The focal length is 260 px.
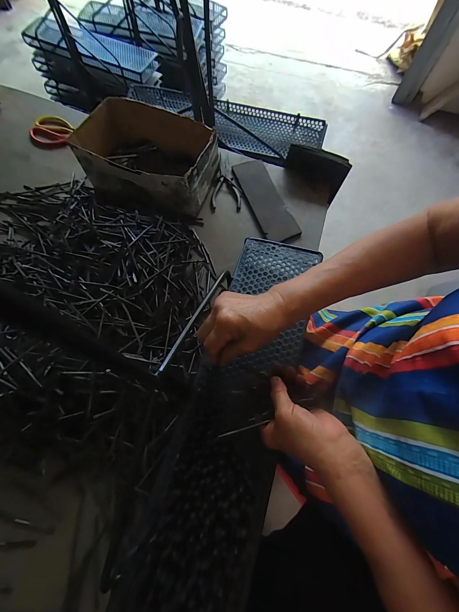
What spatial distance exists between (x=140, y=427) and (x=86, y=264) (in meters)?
0.29

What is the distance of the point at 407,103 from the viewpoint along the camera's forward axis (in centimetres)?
170.9

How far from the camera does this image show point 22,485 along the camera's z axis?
1.288 feet

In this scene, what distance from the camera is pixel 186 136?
1.951ft

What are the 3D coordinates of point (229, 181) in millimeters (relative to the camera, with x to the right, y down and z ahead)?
(-1, -312, 643)

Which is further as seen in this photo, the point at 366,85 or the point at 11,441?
the point at 366,85

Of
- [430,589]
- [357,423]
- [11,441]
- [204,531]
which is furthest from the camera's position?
[11,441]

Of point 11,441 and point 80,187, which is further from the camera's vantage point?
point 80,187

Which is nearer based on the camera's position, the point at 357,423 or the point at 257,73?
the point at 357,423

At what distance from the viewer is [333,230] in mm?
1337

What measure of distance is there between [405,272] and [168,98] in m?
0.92

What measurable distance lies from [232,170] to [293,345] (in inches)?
18.62

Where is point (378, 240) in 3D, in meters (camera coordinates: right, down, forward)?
(0.182, -0.080, 0.315)

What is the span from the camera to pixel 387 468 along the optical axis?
0.25 m

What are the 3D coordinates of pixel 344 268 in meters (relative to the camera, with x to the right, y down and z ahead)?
(0.142, -0.046, 0.318)

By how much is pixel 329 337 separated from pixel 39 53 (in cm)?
185.6

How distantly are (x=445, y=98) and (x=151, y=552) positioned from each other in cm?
237.5

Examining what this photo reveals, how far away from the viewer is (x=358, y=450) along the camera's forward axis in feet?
0.89

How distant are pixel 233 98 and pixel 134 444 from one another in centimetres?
225.4

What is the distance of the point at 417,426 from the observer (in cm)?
22.7

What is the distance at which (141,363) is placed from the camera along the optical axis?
1.347 ft

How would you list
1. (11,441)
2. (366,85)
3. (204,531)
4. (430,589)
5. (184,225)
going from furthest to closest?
1. (366,85)
2. (184,225)
3. (11,441)
4. (204,531)
5. (430,589)

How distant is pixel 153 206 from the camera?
24.42 inches
